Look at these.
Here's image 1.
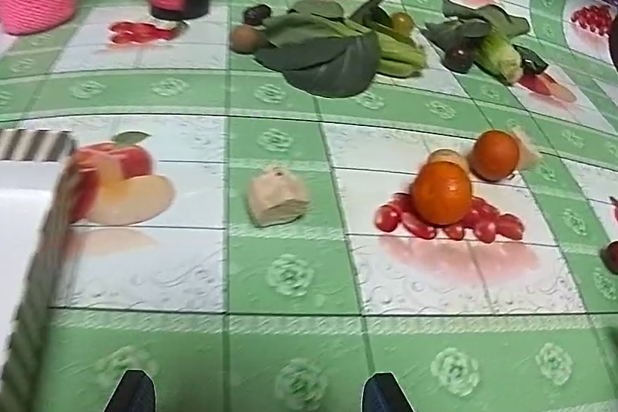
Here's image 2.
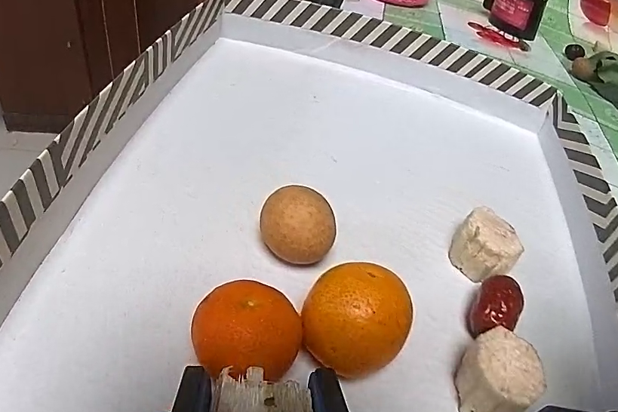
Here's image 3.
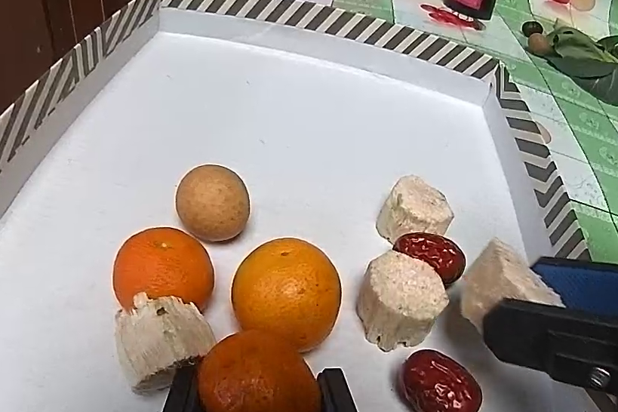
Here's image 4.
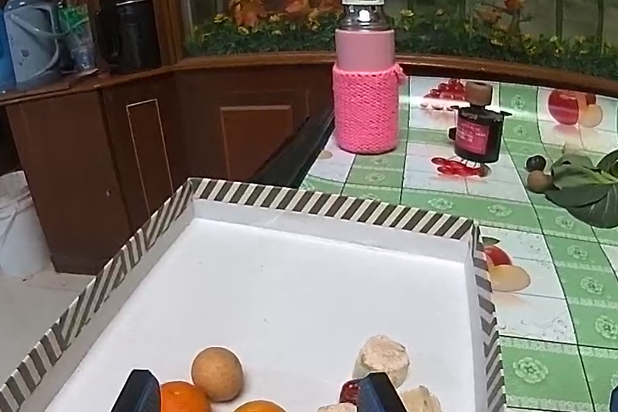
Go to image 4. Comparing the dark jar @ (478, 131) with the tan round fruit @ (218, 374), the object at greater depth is the dark jar.
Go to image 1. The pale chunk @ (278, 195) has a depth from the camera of 21 cm.
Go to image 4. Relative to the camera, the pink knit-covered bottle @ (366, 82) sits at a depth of 47 cm.
